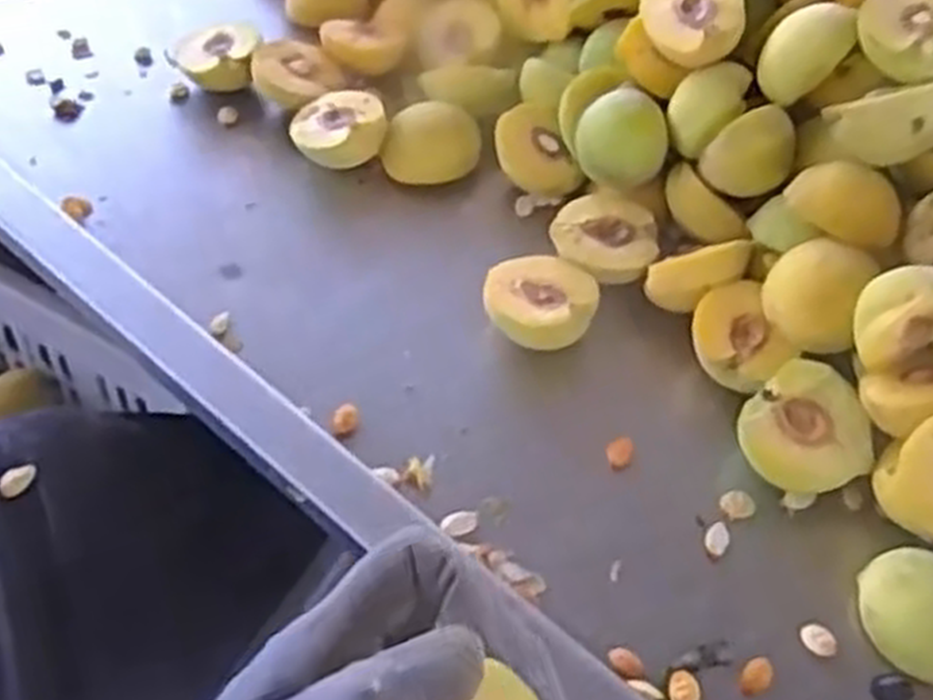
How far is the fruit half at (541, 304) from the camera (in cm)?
58.3
